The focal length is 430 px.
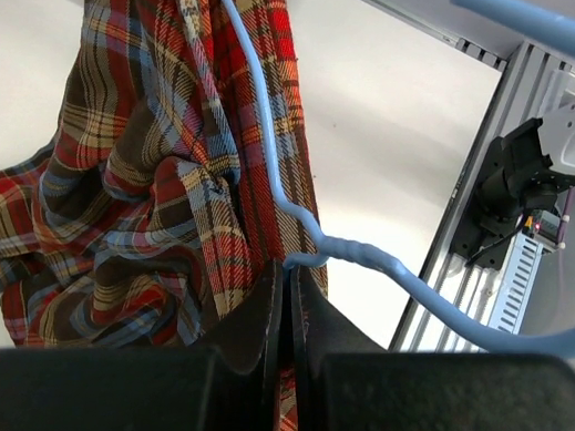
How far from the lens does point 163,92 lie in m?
0.166

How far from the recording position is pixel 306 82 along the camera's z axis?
62.7 centimetres

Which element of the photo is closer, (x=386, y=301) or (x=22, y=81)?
(x=386, y=301)

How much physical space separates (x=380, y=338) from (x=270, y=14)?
0.435 m

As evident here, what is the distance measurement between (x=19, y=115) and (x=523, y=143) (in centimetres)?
61.4

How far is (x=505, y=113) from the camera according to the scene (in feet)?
2.153

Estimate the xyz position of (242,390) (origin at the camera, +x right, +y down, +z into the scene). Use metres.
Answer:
(-0.005, 0.019, 0.047)

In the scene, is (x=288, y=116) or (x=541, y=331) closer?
(x=288, y=116)

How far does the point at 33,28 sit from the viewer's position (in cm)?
60.2

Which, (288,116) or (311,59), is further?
(311,59)

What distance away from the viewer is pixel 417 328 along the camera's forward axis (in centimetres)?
52.1

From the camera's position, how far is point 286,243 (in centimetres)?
14.9

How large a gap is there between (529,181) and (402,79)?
0.876ft

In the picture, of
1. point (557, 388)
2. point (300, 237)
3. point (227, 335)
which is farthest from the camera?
point (300, 237)

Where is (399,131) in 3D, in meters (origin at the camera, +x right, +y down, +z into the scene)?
(0.161, -0.121, 0.619)

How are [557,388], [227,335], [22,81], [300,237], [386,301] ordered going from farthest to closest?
[22,81] → [386,301] → [300,237] → [227,335] → [557,388]

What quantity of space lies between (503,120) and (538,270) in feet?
0.768

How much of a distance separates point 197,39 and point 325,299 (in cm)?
10.1

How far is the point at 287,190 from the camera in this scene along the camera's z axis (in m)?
0.151

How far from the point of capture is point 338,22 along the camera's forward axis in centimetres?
67.6

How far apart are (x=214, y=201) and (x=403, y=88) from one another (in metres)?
0.566

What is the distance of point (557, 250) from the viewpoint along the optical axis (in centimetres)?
58.5

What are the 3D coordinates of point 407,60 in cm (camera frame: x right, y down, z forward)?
(18.7, -24.2, 66.8)
